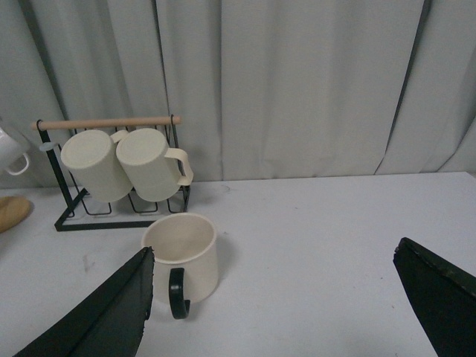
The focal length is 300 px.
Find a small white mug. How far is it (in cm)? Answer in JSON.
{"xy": [88, 154], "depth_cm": 42.4}
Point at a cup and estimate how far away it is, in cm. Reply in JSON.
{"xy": [182, 238], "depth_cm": 43.3}
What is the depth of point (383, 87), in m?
0.523
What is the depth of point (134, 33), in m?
0.457
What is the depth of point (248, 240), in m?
0.487
